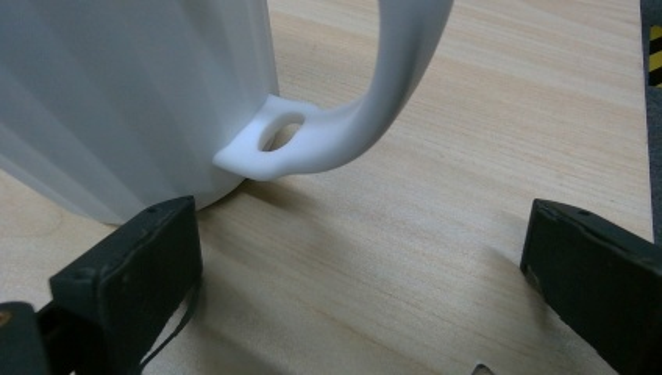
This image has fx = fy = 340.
### Point to a white handle, then give the depth in meters.
367,124, 0.06m

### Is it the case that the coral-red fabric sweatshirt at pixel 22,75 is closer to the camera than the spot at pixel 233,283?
can't see any coral-red fabric sweatshirt

### How far does the spot at pixel 481,246 sit from the spot at pixel 125,230, in meters? Roughly is fine.
~0.09m

### quick check: the spot at pixel 417,263 or the spot at pixel 309,164 closer to cam?
the spot at pixel 309,164

